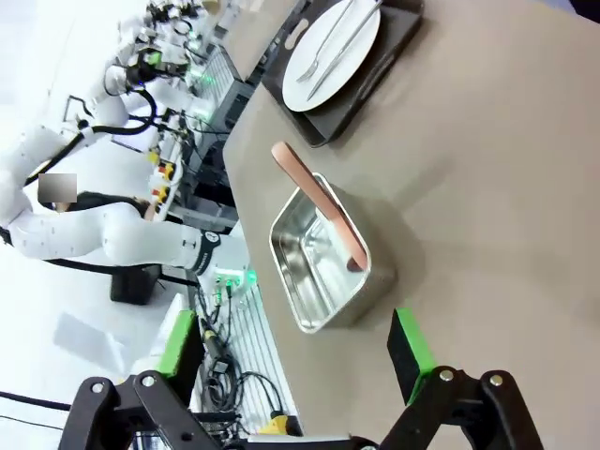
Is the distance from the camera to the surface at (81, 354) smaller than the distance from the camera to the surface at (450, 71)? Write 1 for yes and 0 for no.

0

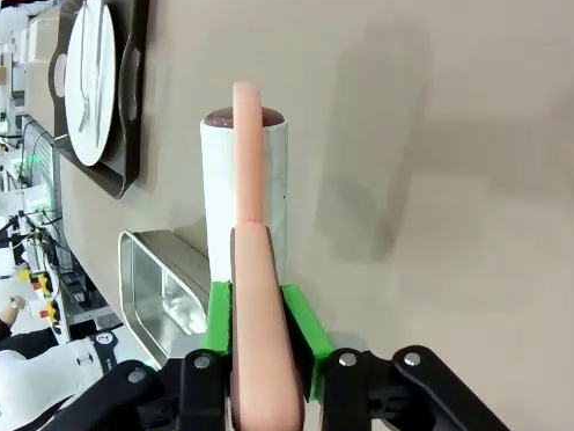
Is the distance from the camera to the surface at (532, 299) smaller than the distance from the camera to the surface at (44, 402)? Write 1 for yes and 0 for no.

1

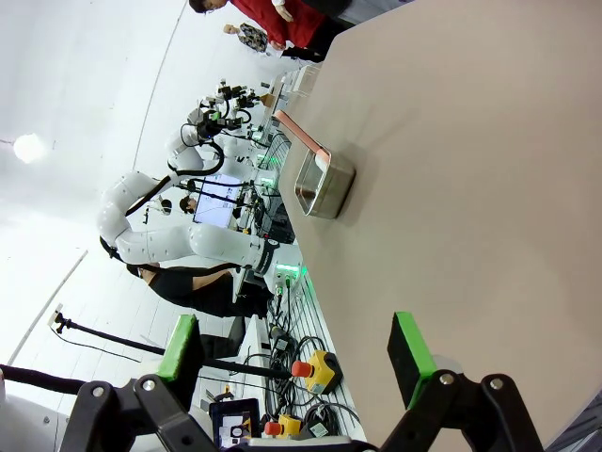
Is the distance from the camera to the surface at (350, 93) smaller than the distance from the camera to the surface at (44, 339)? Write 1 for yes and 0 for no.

1

